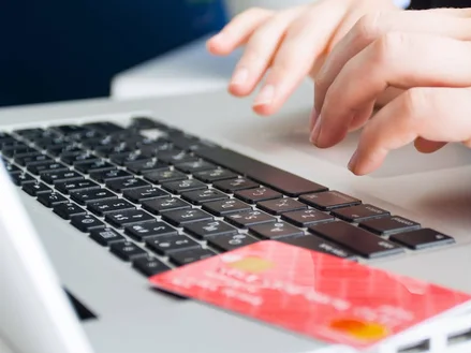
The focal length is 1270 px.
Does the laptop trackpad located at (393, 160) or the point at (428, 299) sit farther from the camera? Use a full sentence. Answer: Of the laptop trackpad located at (393, 160) and the point at (428, 299), the one farther from the camera is the laptop trackpad located at (393, 160).
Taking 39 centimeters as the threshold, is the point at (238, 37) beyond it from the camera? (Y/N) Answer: Y.
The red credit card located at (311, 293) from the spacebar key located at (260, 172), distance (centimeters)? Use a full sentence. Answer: The distance separating the red credit card located at (311, 293) and the spacebar key located at (260, 172) is roughly 14.1 centimeters.
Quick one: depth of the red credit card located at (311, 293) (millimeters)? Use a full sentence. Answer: In this image, the depth of the red credit card located at (311, 293) is roughly 371 millimeters.
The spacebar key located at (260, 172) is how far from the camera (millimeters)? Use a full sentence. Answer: The depth of the spacebar key located at (260, 172) is 506 millimeters.
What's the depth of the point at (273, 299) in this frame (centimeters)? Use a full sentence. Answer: The distance between the lens and the point at (273, 299) is 36.7 centimeters.
